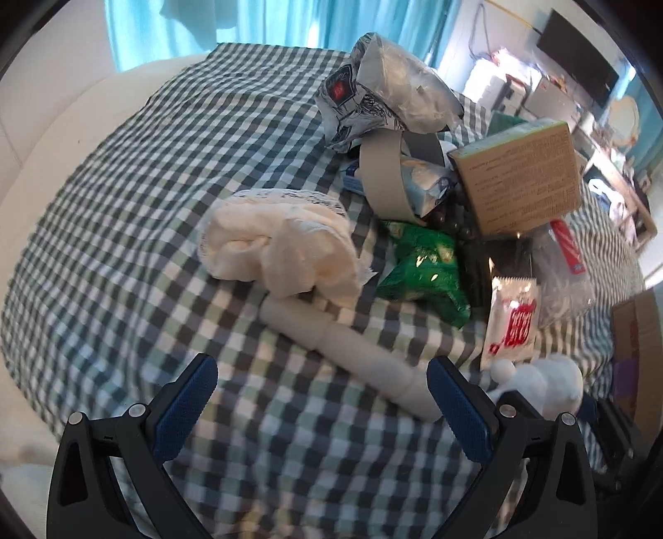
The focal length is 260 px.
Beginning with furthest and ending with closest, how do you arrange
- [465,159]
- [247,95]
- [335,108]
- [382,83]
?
[247,95]
[335,108]
[465,159]
[382,83]

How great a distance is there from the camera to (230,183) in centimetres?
17.6

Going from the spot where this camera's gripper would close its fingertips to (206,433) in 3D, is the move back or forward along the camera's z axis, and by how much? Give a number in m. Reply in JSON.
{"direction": "back", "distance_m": 0.027}

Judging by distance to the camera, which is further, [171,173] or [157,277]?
[171,173]

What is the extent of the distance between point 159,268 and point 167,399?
10.0 cm

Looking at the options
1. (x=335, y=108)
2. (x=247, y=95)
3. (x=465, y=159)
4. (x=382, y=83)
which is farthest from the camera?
(x=247, y=95)

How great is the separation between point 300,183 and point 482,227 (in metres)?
0.138

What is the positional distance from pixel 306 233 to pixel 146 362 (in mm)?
112

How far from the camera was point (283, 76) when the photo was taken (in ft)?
0.831

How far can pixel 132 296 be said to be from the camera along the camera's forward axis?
13.6cm

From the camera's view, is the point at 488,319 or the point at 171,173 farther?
the point at 171,173

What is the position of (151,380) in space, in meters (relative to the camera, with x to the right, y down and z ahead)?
(-0.092, 0.052, 0.109)

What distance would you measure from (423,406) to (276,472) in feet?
0.289

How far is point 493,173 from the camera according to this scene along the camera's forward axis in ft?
0.415

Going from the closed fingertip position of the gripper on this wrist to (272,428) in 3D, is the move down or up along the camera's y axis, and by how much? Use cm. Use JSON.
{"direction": "down", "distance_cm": 3.8}

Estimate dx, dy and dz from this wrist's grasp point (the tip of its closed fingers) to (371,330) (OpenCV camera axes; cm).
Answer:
(2.9, -0.8, 1.3)

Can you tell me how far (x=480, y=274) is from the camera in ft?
0.469

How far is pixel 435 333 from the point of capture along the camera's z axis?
14.2 cm

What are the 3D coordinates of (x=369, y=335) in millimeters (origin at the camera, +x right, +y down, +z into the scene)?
(27, 29, 142)

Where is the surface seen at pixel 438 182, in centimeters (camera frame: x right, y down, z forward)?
(7.5, -6.6, 14.3)

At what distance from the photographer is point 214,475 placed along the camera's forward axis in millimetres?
94

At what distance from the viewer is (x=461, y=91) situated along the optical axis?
1.206m

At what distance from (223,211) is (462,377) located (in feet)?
0.439

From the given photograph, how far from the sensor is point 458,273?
0.492ft

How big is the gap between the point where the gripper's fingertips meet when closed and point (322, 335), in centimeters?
0.9

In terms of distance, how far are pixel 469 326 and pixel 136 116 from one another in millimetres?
437

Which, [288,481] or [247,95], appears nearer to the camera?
[288,481]
